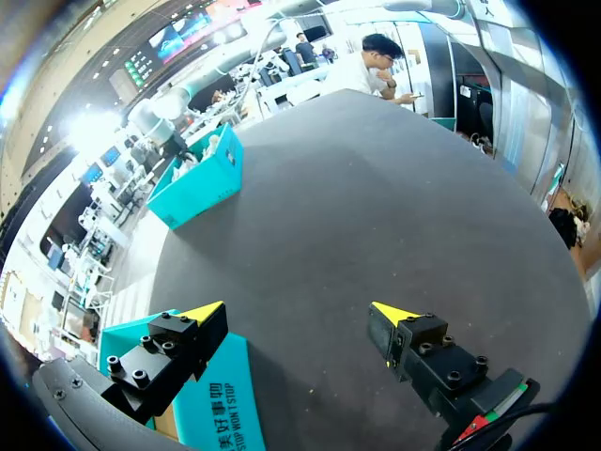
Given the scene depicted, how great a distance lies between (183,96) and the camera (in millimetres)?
454

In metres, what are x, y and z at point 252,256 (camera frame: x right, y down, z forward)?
(-0.091, 0.051, 0.382)

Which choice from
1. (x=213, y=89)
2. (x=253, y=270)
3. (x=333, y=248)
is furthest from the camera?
(x=213, y=89)

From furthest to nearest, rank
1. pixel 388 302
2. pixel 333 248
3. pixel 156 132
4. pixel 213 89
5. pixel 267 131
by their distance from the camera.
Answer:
1. pixel 213 89
2. pixel 267 131
3. pixel 156 132
4. pixel 333 248
5. pixel 388 302

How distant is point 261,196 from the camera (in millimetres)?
496

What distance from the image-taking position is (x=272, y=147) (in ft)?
2.214

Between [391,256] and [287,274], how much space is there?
0.169 meters

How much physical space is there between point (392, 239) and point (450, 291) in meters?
0.126

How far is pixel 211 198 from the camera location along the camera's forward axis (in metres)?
0.550

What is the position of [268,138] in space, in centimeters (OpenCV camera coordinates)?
(-12.5, -37.6, 75.0)

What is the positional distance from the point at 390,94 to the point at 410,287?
139.1 cm

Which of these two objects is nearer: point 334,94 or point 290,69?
point 334,94

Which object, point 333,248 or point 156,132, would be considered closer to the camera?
point 333,248

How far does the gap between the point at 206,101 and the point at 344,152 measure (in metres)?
6.200

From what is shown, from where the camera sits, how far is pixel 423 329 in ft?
0.196

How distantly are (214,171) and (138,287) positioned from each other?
249.5 centimetres

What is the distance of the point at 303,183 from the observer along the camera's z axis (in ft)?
1.518

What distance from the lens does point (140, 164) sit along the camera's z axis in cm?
438.9

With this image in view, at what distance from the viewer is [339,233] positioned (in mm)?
340

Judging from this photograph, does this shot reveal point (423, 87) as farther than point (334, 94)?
Yes

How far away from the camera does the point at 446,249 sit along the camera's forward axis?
0.242 m

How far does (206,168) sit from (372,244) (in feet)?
1.472

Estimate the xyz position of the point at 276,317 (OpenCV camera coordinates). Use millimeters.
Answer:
(-34, 134, 285)
